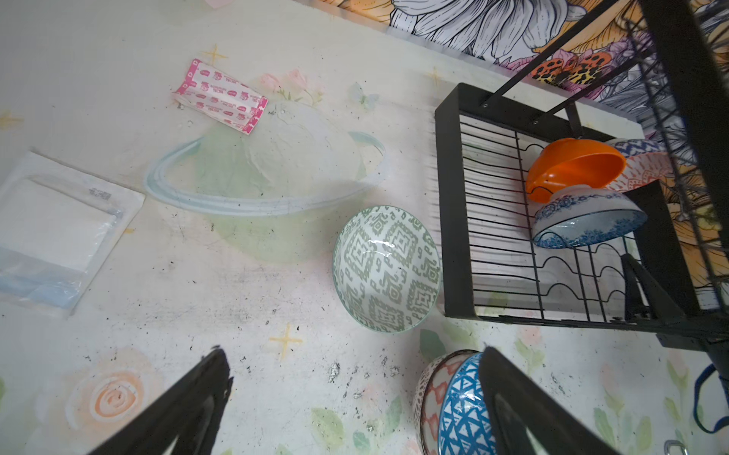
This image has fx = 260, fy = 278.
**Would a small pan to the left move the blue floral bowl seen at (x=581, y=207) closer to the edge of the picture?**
Yes.

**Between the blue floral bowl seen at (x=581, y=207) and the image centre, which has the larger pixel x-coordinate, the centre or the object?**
The object.

